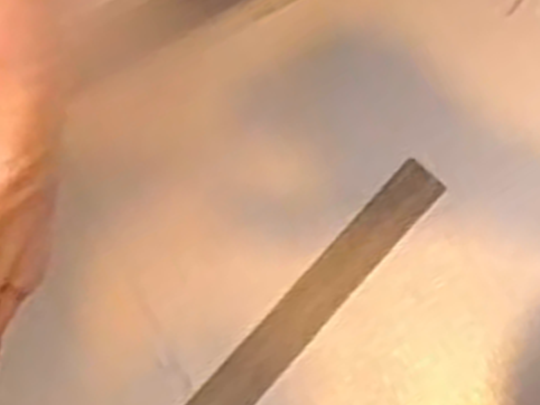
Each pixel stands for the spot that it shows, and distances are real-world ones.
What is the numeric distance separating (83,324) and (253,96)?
16.0 centimetres

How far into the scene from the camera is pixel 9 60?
0.228 meters

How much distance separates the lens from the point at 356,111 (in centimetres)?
69.4

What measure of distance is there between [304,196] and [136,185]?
96 millimetres

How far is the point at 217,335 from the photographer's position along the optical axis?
0.687 meters

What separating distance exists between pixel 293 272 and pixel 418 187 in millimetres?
87

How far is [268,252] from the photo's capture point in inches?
27.29

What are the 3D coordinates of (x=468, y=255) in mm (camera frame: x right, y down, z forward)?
(114, 31, 684)

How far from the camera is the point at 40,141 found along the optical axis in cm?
23.4

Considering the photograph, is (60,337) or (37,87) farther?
(60,337)

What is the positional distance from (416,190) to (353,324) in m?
0.086

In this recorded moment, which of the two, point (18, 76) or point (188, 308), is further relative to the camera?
point (188, 308)

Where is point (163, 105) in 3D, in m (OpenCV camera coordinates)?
(-0.060, -0.054, 0.684)

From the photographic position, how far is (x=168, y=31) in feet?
2.233

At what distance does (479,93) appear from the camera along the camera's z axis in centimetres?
69.9

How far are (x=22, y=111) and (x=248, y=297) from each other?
0.467 metres

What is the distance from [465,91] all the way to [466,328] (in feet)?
0.454

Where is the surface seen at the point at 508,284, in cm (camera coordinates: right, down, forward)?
(13.6, 4.7, 68.0)

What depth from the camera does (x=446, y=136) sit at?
697 millimetres

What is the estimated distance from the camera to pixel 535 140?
698 millimetres
